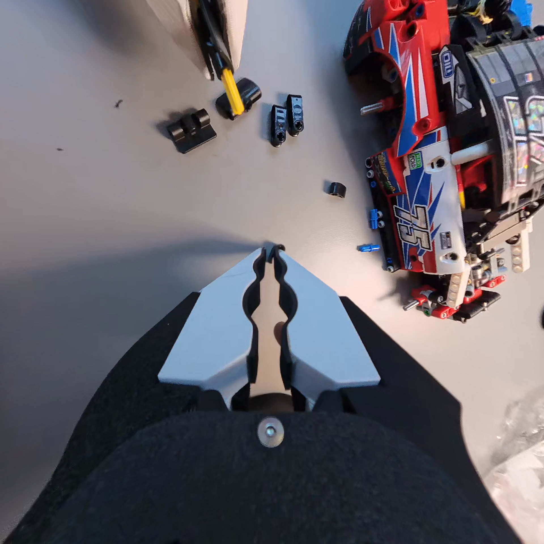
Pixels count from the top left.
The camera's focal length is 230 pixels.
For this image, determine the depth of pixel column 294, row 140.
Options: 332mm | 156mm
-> 156mm
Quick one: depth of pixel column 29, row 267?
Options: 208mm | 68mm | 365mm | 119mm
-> 119mm
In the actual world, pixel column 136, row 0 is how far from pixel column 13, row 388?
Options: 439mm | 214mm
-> 214mm
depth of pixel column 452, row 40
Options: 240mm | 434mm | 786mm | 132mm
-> 132mm
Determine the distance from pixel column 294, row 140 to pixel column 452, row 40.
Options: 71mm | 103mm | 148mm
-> 103mm
